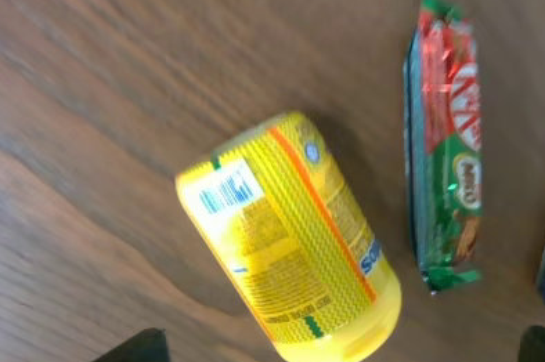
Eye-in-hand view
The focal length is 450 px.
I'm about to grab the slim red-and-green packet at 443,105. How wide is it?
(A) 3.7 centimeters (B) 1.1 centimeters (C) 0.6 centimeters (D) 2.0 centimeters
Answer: A
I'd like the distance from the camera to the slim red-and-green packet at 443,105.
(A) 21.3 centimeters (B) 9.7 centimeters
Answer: A
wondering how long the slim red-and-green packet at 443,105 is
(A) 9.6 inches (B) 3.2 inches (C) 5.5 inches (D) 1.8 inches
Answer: C
